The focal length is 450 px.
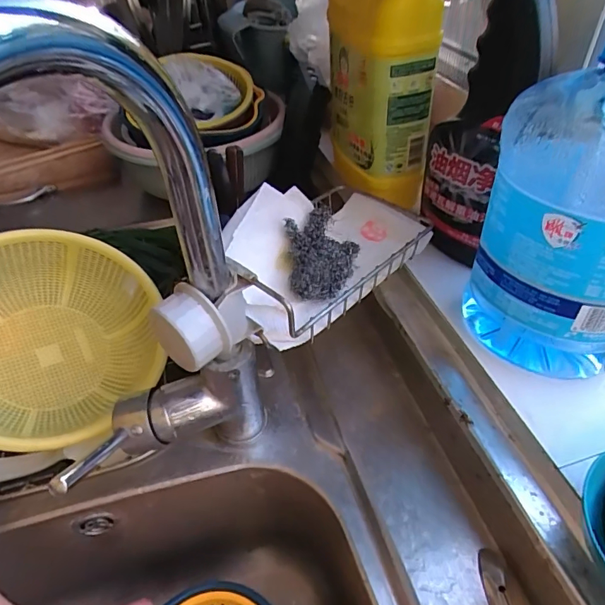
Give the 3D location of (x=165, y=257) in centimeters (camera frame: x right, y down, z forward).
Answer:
(-17.4, -5.7, 57.7)

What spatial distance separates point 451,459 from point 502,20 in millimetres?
304

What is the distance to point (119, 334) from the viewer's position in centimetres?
51.0

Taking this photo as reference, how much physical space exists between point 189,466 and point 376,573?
0.528ft

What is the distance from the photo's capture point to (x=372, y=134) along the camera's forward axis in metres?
0.409

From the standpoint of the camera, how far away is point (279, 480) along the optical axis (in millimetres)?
366

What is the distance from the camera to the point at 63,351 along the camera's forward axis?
1.603 ft

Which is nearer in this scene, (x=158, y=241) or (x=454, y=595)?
(x=454, y=595)

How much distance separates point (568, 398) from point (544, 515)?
7.7 centimetres

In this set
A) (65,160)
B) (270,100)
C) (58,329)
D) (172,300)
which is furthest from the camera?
(65,160)

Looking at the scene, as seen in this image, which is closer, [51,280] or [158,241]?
[51,280]

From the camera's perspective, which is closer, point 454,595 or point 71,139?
point 454,595

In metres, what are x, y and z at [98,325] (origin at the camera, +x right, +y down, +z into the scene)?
(-0.232, 0.026, 0.518)

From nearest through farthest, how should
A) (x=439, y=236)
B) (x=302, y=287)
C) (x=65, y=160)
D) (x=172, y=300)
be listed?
1. (x=172, y=300)
2. (x=302, y=287)
3. (x=439, y=236)
4. (x=65, y=160)

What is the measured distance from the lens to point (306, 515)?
39.9 cm

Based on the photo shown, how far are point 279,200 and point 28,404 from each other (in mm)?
323

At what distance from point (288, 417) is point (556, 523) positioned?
0.208 metres

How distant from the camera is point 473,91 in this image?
0.331m

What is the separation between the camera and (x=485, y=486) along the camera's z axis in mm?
307

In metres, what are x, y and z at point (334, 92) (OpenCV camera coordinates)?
(0.033, -0.217, 0.470)

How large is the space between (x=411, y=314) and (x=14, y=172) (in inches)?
26.71

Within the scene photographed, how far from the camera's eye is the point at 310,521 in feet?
1.337

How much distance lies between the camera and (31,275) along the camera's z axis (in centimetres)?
49.0
